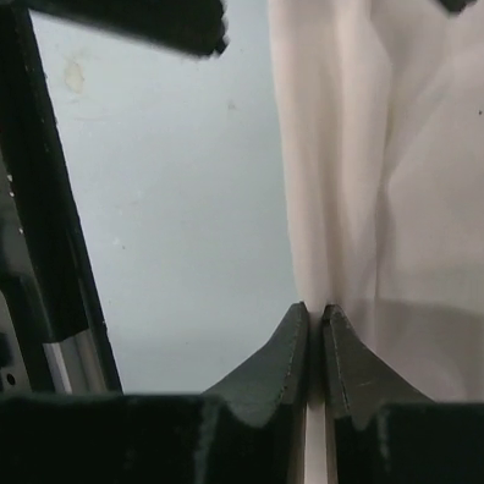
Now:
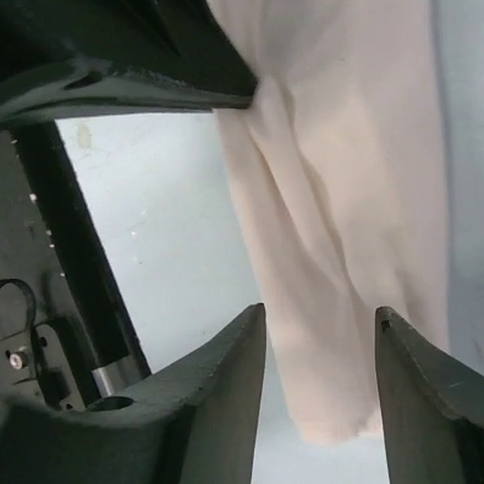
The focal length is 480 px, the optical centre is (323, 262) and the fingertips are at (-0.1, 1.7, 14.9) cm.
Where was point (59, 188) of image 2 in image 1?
[28, 123]
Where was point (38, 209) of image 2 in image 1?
out of view
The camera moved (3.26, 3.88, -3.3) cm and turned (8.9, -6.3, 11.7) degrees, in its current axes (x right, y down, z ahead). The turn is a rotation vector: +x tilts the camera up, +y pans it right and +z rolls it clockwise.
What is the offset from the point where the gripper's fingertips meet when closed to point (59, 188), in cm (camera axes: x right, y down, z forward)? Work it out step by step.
In image 1: (28, 123)
Lens distortion: small
With the camera's turn undone = (28, 123) rotated by (-8.9, 6.3, -11.7) degrees = (89, 258)
Disparity in y = 258 − 188 = 70 px
Pixels from centre = 258 − 262 = -4 px
Depth = (focal length × move down − pixels from centre × move ahead) ÷ disparity = (480 × 3.88 − (-4) × (-3.3)) ÷ 70 = (1862.4 − 13.2) ÷ 70 = 1849.2 ÷ 70 = 26.4 cm
Right of the camera ≈ -14.7 cm
Down from the camera ≈ -4.1 cm
Offset = (right, down, depth) − fingertips = (-14.7, -4.1, 26.4) − (-0.1, 1.7, 14.9) = (-14.6, -5.8, 11.5) cm
Between the fingers? no
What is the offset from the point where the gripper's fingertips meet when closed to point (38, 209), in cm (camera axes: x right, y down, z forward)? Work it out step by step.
In image 1: out of view, so can't triangulate
Estimated depth ≈ 25.7 cm
Right of the camera ≈ -15.5 cm
Down from the camera ≈ -2.9 cm
Offset = (right, down, depth) − fingertips = (-15.5, -2.9, 25.7) − (-0.1, 1.7, 14.9) = (-15.4, -4.6, 10.8) cm
Between the fingers? no
